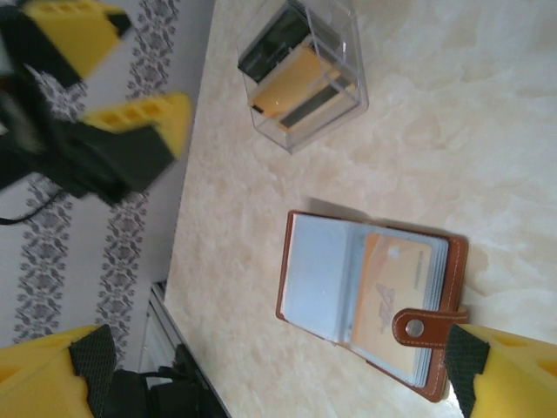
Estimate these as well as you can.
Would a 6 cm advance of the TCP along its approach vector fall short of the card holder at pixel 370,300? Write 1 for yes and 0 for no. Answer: 1
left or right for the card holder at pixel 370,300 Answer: right
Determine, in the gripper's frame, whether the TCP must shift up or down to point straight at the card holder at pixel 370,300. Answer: down
